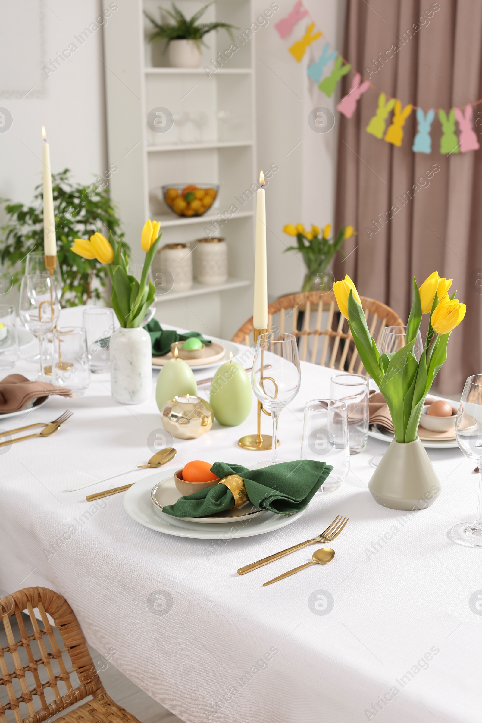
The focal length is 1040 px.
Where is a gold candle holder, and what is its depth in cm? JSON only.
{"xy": [258, 437], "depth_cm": 183.3}
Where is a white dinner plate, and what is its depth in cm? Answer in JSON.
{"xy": [194, 528], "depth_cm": 150.4}
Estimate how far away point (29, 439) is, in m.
1.874
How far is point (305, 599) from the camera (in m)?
1.372
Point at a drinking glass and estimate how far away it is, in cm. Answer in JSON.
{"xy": [276, 378], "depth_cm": 168.0}
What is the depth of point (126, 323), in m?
1.997
